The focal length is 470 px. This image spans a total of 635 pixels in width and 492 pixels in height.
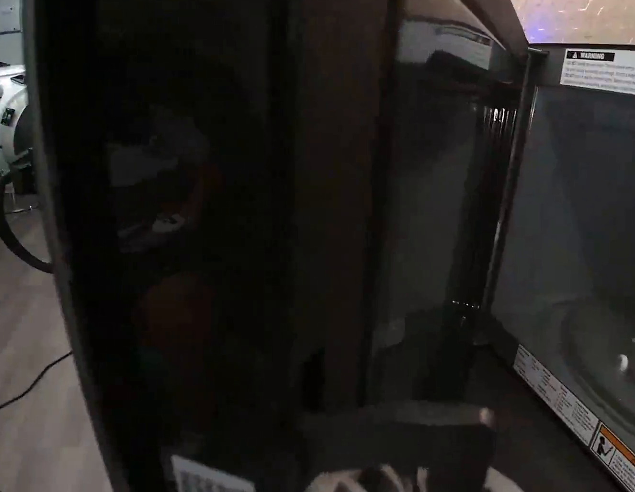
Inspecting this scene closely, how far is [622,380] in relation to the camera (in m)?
0.332

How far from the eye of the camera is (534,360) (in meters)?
0.387

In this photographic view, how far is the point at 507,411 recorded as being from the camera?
0.378 metres

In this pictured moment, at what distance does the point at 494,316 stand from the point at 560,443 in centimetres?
15.2

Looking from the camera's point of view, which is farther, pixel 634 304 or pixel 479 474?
pixel 634 304

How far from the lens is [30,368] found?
189.4cm

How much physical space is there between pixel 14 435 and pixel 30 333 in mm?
721

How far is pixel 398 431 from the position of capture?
0.304ft

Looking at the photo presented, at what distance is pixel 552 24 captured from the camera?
2.866 feet

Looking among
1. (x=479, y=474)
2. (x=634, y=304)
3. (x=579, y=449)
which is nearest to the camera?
(x=479, y=474)

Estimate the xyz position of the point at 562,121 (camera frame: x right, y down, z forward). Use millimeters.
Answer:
(220, -120, 402)

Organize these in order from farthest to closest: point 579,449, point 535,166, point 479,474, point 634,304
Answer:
point 634,304
point 535,166
point 579,449
point 479,474

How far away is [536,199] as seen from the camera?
0.427 meters

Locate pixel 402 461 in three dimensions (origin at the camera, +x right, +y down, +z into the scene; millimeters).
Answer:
(17, 45, 92)

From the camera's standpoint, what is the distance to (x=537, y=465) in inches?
12.48

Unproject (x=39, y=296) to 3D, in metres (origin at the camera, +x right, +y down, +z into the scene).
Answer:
(-1.460, 0.242, 2.497)

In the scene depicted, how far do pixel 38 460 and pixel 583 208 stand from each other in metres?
1.673

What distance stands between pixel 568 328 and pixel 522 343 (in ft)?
0.177

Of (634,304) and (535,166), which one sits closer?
(535,166)

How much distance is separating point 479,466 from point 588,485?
29.9cm

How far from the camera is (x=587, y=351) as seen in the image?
0.371 meters

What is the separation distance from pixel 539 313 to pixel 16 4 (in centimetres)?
524.1

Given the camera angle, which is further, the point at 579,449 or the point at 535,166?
the point at 535,166
